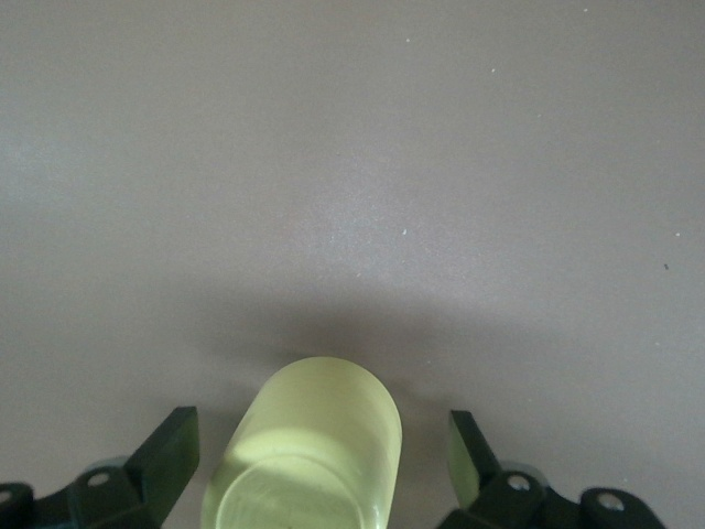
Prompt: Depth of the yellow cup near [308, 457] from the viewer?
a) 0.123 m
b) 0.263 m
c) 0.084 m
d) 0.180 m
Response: a

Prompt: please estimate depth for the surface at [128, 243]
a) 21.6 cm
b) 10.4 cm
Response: a

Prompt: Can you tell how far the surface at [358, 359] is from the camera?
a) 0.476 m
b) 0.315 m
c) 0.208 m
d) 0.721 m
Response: c

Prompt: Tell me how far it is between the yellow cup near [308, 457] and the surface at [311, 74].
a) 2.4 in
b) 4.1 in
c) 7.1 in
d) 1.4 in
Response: c

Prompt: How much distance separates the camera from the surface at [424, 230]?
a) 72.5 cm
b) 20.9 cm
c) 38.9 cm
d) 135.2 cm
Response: b

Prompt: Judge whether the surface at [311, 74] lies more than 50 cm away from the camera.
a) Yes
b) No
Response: b

